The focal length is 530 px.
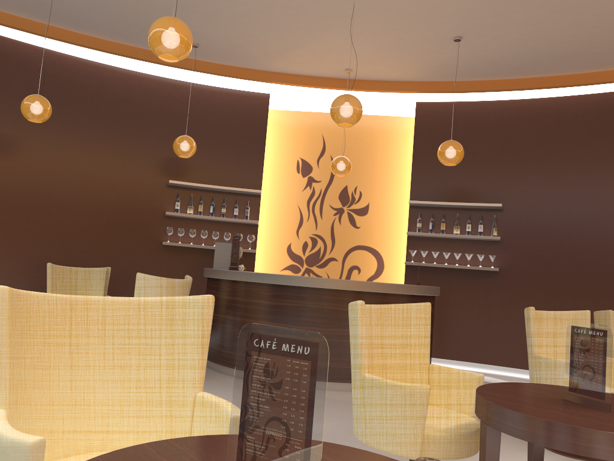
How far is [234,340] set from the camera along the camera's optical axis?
5560 millimetres

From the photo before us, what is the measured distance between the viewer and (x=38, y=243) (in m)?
6.89

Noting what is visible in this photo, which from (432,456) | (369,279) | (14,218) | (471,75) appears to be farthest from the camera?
(369,279)

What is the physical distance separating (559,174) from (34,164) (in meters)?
6.92

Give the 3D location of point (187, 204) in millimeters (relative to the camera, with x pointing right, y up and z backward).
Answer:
(-1733, 380, -7740)

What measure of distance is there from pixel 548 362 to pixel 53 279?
523cm

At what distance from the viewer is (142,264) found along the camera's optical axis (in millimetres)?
7494

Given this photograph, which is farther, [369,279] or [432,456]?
[369,279]

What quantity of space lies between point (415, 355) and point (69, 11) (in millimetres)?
5815

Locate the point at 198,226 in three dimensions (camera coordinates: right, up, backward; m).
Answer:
(-1.59, 0.06, -7.76)

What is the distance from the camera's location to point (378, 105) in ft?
27.7

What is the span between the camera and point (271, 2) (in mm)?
5722

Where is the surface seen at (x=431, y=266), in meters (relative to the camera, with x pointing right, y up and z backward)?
(1.73, -0.50, -7.39)

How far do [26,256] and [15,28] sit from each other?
9.33 ft

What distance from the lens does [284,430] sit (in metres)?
1.01

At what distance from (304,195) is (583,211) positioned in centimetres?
406

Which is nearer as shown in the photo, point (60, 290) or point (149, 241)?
point (60, 290)

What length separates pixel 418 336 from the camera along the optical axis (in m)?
3.02

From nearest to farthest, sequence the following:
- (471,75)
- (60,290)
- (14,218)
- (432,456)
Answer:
(432,456) → (60,290) → (14,218) → (471,75)

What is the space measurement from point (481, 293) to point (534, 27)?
3.47m

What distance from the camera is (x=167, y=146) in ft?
25.2

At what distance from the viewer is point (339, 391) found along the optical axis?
5.24 m
